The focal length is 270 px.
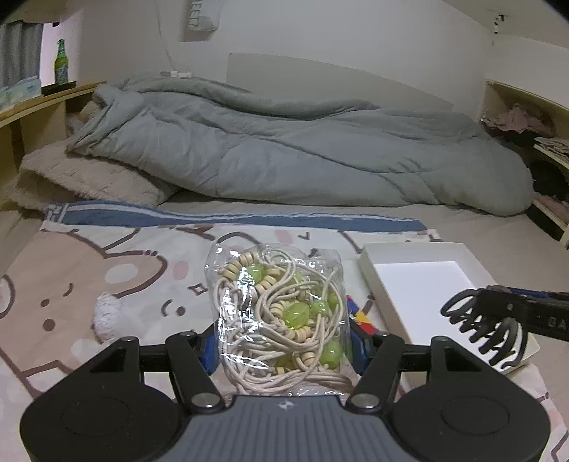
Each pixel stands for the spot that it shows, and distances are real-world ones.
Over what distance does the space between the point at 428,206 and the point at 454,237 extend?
0.177 meters

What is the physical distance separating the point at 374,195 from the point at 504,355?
635mm

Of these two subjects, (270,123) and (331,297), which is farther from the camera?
(270,123)

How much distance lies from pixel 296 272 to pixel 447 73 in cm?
152.2

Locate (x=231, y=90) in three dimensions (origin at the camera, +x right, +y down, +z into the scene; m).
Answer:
(-0.179, -0.487, 0.832)

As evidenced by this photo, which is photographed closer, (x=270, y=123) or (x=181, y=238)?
(x=181, y=238)

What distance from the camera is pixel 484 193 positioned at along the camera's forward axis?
0.819 m

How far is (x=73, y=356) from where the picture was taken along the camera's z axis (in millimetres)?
257

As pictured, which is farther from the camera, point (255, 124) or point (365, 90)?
point (365, 90)

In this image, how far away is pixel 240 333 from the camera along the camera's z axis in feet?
0.408

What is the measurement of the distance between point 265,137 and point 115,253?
0.508 m

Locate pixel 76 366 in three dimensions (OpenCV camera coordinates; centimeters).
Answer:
(-28.1, 17.0, 24.7)

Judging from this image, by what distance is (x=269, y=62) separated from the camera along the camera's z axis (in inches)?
38.68

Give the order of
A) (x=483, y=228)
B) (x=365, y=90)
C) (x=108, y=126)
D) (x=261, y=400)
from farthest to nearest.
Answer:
1. (x=365, y=90)
2. (x=483, y=228)
3. (x=108, y=126)
4. (x=261, y=400)

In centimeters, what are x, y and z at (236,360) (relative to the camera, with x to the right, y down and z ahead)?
(-2.3, 6.2, 11.7)

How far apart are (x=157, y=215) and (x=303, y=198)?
1.194ft

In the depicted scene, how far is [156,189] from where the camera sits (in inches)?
24.60

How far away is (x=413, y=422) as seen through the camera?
45 mm

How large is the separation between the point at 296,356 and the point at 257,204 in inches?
23.23

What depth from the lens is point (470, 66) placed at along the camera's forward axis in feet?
3.358

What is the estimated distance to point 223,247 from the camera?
489 mm

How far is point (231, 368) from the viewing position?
115 millimetres

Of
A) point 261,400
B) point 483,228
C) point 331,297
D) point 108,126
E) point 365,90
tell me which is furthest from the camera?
point 365,90
